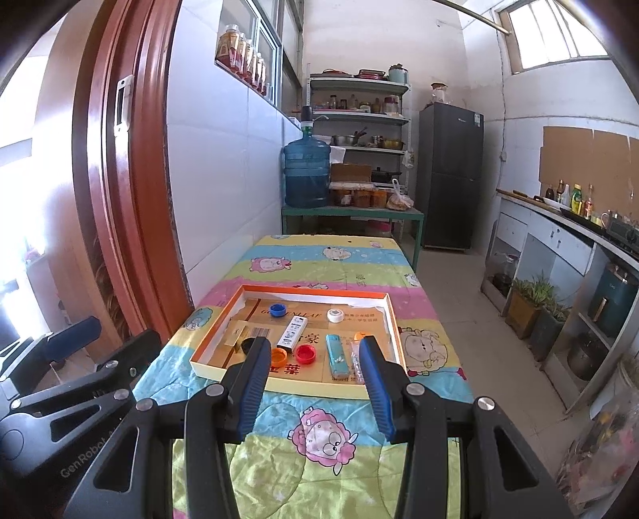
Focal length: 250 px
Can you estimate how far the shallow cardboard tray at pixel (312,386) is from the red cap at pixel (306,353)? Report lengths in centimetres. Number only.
8.2
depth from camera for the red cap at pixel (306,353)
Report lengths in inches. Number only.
14.4
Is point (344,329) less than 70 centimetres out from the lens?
yes
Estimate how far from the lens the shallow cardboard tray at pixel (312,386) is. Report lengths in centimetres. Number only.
28.7
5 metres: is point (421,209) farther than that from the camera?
no
